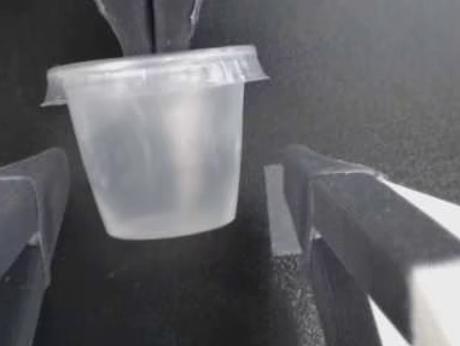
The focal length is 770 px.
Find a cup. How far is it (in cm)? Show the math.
Location: (158, 148)
Edge pixels: (151, 54), (165, 239)
Apparent span = sqrt((165 - 151)^2 + (239 - 54)^2) = 186 px
True span: about 3.6 cm
Depth = focal length * true span / apparent span = 770 * 3.6 / 186 = 14.9 cm
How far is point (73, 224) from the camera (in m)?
0.17
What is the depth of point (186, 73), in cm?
13.8
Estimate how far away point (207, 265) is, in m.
0.17
